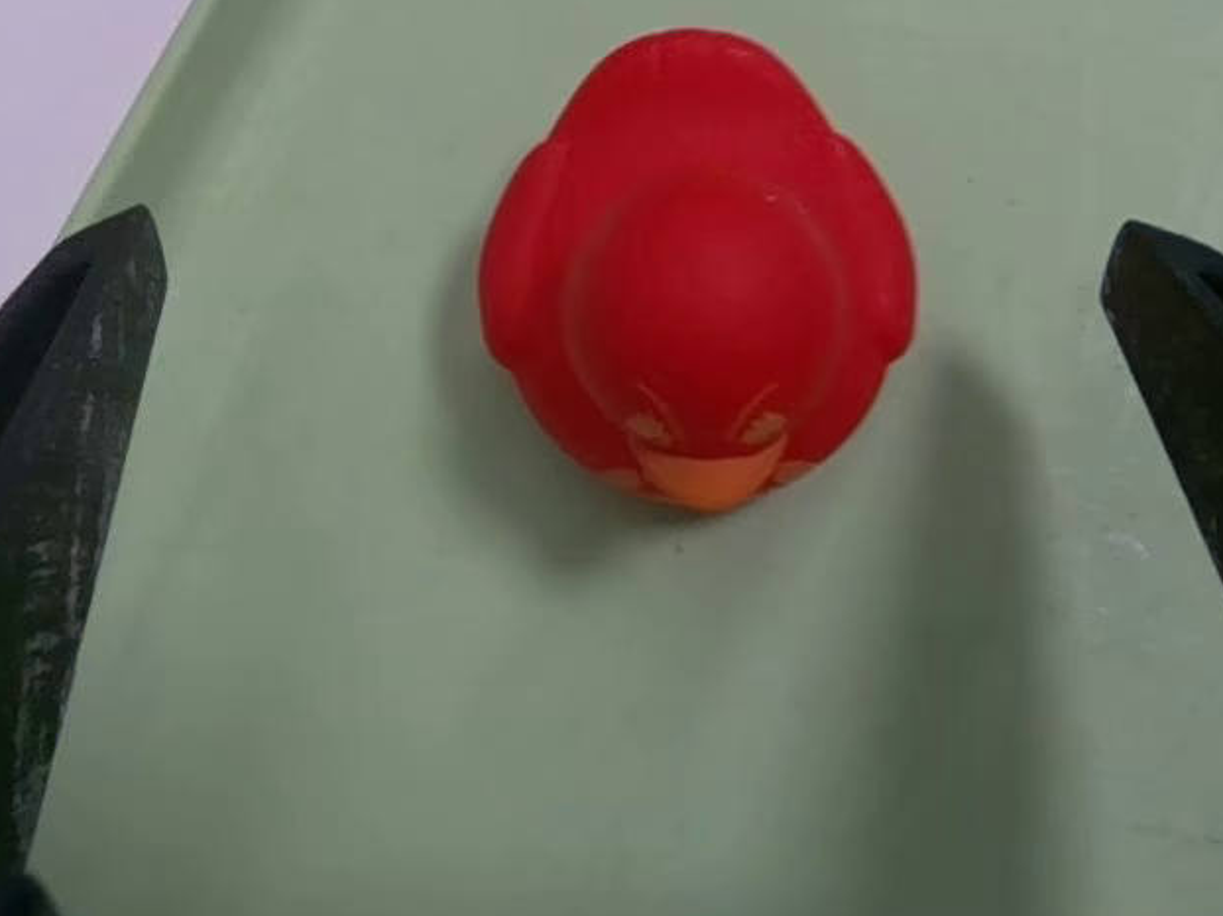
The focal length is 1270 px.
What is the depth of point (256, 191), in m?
0.162
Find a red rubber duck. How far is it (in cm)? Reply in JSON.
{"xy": [698, 262], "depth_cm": 11.0}
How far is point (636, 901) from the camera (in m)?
0.133
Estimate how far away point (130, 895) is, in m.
0.138
